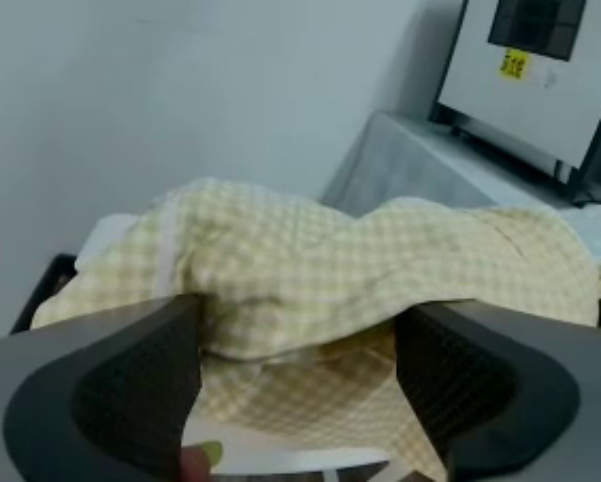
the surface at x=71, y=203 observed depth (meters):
0.873
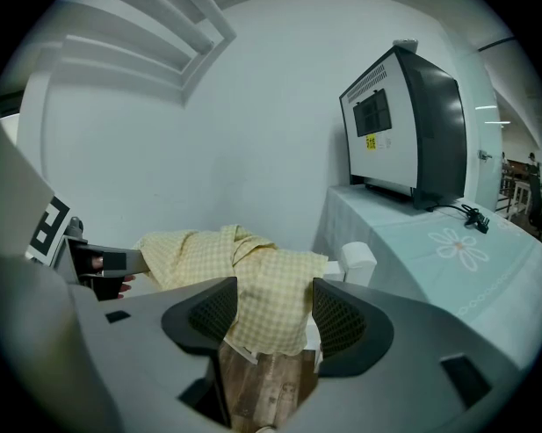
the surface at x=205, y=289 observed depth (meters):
0.066
